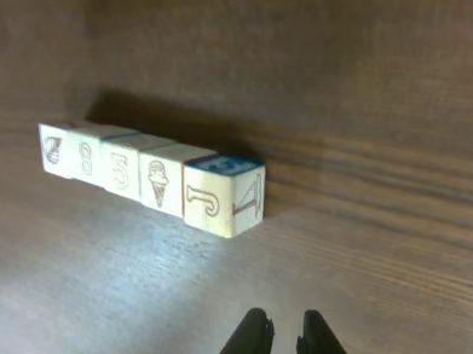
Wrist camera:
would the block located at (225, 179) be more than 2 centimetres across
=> Yes.
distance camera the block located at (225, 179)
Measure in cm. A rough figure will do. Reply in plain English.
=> Approximately 17 centimetres.
